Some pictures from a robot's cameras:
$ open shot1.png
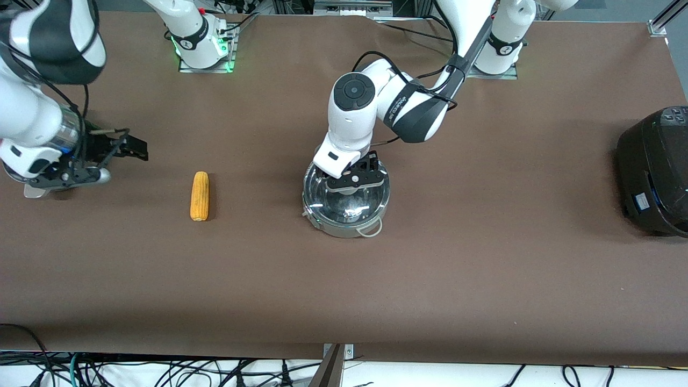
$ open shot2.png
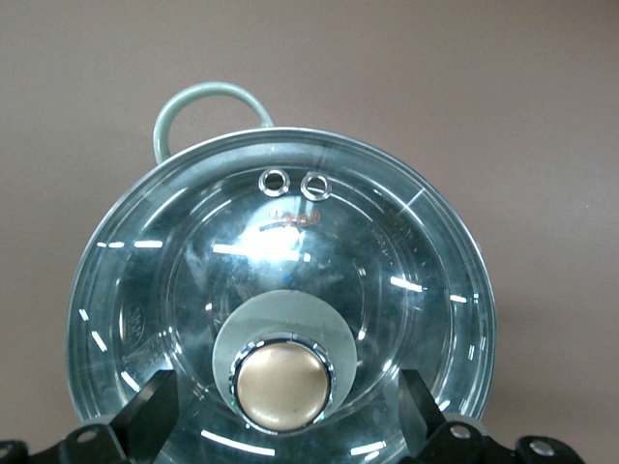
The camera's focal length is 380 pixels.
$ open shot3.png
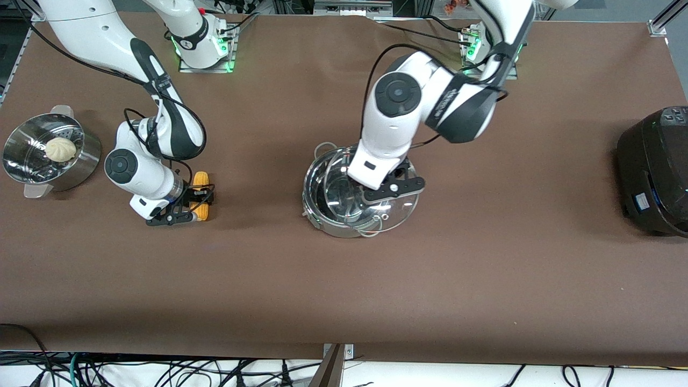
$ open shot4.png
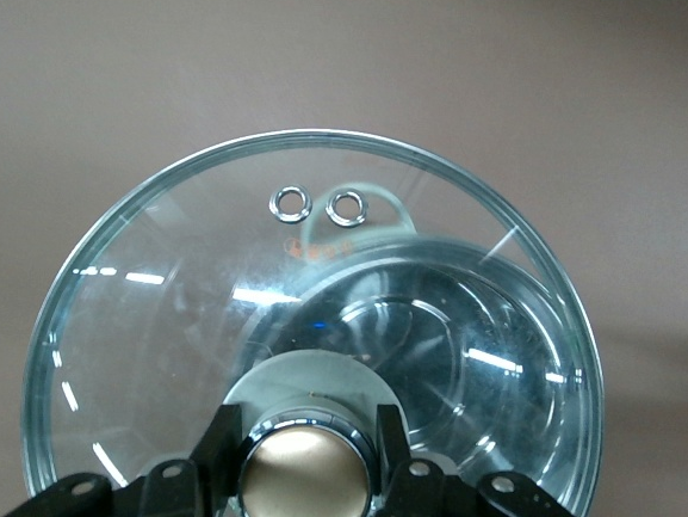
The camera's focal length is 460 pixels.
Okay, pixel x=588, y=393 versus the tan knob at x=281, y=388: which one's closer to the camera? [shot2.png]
the tan knob at x=281, y=388
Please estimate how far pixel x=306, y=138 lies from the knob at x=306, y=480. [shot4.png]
4.8 inches
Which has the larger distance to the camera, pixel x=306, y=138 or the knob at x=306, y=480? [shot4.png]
pixel x=306, y=138
